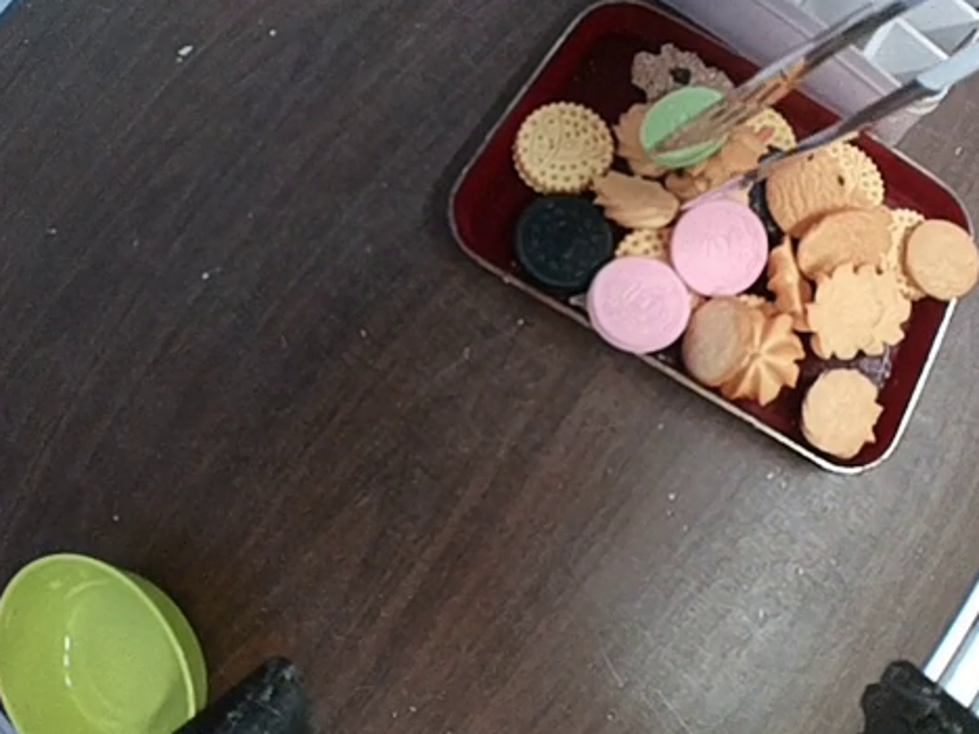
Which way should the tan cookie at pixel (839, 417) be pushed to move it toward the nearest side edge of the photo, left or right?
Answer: right
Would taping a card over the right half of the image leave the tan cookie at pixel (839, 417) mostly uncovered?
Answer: no
